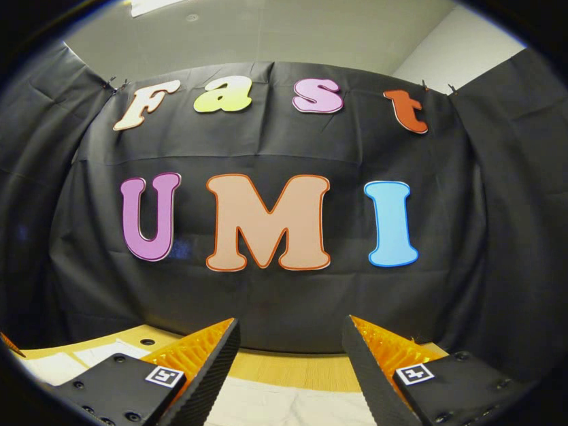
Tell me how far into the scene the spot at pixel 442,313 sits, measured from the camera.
Roughly 52.6 centimeters

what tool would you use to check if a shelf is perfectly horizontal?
a spirit level

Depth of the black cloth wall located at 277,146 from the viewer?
Roughly 59.6 centimeters

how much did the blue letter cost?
there's no way to tell its price from the photo.

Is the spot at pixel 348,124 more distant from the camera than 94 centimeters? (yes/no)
No

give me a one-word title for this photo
letters

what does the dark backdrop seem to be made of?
it looks like it's made of fabric, with creases and folds in it.

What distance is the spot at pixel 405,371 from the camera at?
Roughly 5.6 centimeters

